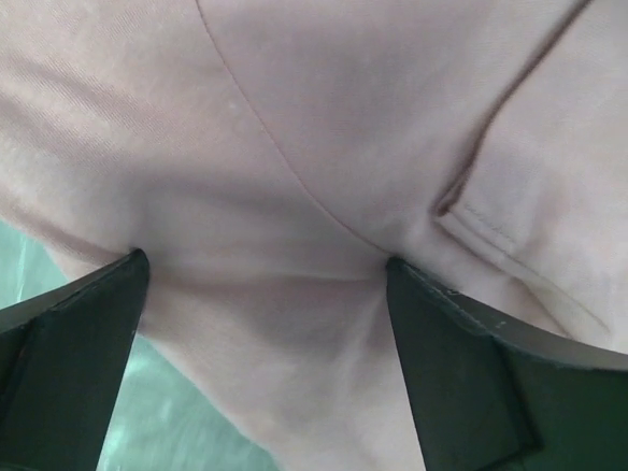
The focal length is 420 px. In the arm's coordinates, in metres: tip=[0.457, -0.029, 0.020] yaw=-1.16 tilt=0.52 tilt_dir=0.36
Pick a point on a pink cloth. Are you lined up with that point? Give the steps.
Pink cloth: at (275, 122)
Going straight down, the gripper lands at: (265, 265)
Offset right in the image ≈ 0.004 m
Offset up in the image ≈ 0.051 m
Image right, in the arm's axes = (cos(yaw), sin(yaw)) = (cos(-1.16), sin(-1.16)) = (0.399, -0.917)
Image up, in the arm's axes = (-sin(yaw), cos(yaw)) = (0.917, 0.399)
Move = offset right · image right + offset up · image up = 0.004 · (0.399, -0.917) + 0.051 · (0.917, 0.399) = (0.048, 0.017) m
New position = tip + move = (0.457, -0.029) + (0.048, 0.017) = (0.505, -0.012) m
Distance to move = √(0.048² + 0.017²) = 0.051 m
Lined up (within 0.02 m)? 0.051 ≥ 0.02, so no
